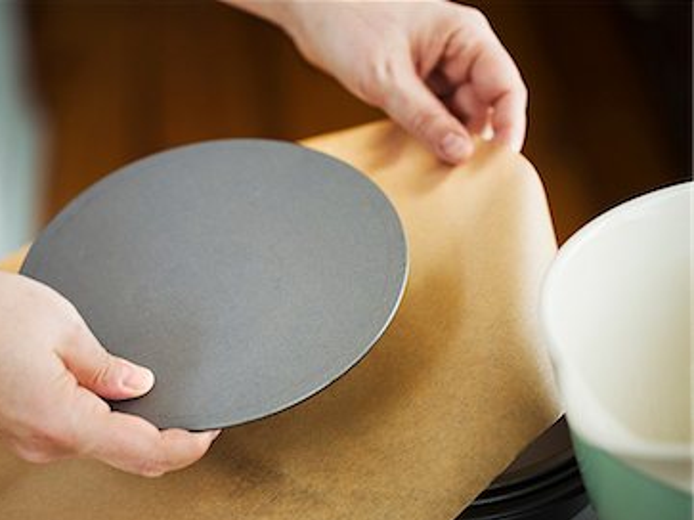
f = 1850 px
Question: How far are pixel column 672, row 465 and the dark gray metal disc at column 228, row 274 from each other?
Answer: The distance is about 277 mm.

Question: Using depth, how far is pixel column 270, row 274 from pixel column 186, row 283?
Answer: approx 44 mm

Question: Does the gap between the lens and the dark gray metal disc exceed 600 mm? (yes/no)
Answer: Yes

Question: Guess how far pixel column 672, row 465 is from the lens.
Answer: That's 751 mm.

Question: Report the depth value at pixel column 186, row 283.
Answer: Looks like 944 mm.

Question: What's the distance to pixel column 92, row 406 from the camera position?
Answer: The camera is 876 mm from pixel column 92, row 406.

